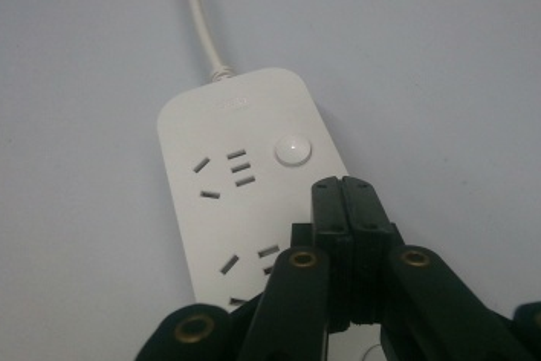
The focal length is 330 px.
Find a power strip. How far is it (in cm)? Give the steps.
Location: (248, 149)
Edges: (174, 207), (344, 167)
Apparent size = √((344 - 174)² + (207 - 167)²) = 175 px
Real size ≈ 6.6 cm
Depth = focal length × real size / apparent size = 330 × 6.6 / 175 = 12.4 cm
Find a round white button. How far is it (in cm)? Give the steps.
Location: (294, 147)
Edges: (275, 150), (310, 150)
Apparent size = 310 - 275 = 35 px
Real size ≈ 1.4 cm
Depth = focal length × real size / apparent size = 330 × 1.4 / 35 = 13.2 cm
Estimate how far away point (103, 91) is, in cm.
18.7
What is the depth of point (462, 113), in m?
0.180
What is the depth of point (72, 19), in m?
0.212
